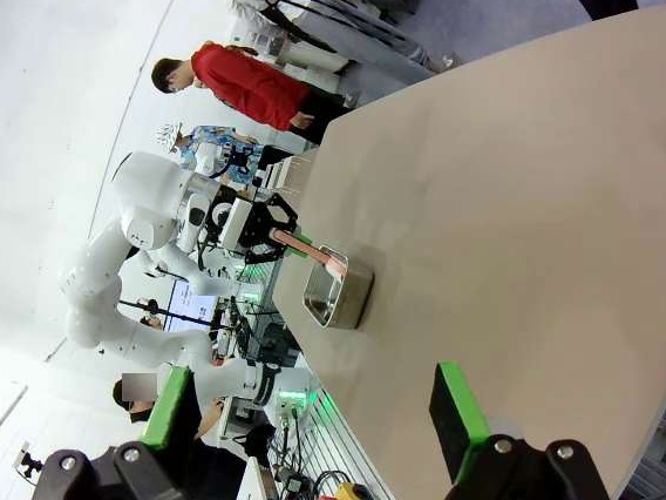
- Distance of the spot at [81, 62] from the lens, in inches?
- ~153.7 in
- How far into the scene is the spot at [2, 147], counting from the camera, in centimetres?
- ~369.7 cm
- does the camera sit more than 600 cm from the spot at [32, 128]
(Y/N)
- N
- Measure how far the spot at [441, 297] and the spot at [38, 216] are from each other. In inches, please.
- ~191.2 in
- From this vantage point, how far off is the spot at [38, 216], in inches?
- ~154.7 in
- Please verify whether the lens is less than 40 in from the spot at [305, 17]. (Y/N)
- N
